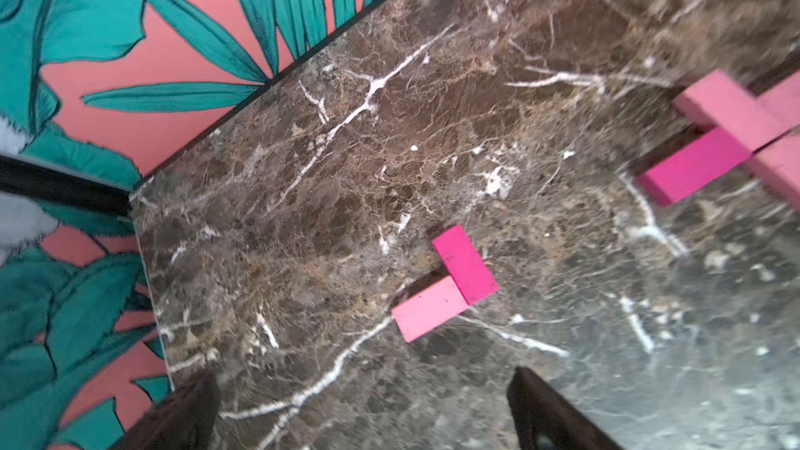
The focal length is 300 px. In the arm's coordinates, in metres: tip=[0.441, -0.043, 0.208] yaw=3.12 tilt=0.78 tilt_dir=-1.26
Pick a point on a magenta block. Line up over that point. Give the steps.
Magenta block: at (444, 284)
Going straight down, the gripper lands at: (425, 330)
Gap right in the picture: about 0.018 m
Gap up in the picture: about 0.035 m
Picture right, in the arm's axes = (cos(yaw), sin(yaw)) = (cos(3.12), sin(3.12)) = (-1.000, 0.022)
Picture up, in the arm's axes = (-sin(yaw), cos(yaw)) = (-0.022, -1.000)
Move = gap right * picture right + gap up * picture up = 0.018 * (-1.000, 0.022) + 0.035 * (-0.022, -1.000) = (-0.019, -0.035) m
Target = tip + move = (0.441, -0.043) + (-0.019, -0.035) = (0.422, -0.078) m
Length of the move = sqrt((-0.019)^2 + (-0.035)^2) = 0.040 m
Lined up already (within 0.02 m)? 0.040 >= 0.02, so no
